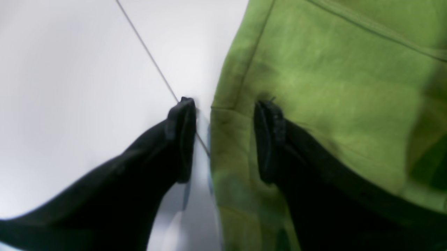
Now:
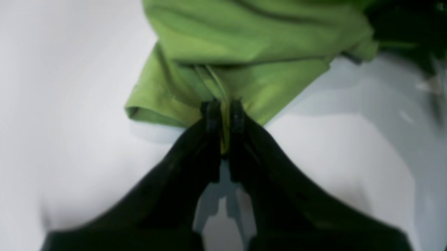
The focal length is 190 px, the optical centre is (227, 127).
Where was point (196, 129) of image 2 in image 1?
on the gripper
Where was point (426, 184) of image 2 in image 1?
out of view
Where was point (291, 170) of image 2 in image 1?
on the gripper
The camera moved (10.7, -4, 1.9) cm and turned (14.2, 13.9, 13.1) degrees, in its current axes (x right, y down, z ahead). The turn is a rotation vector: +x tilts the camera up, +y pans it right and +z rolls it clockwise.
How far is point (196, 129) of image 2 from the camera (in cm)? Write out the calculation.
Same point in image 1: it moves with the camera, so can't triangulate
Depth by eye ≈ 9.1 cm
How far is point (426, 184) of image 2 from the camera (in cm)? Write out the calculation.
Same point in image 1: out of view, so can't triangulate
Depth by eye ≈ 13.7 cm
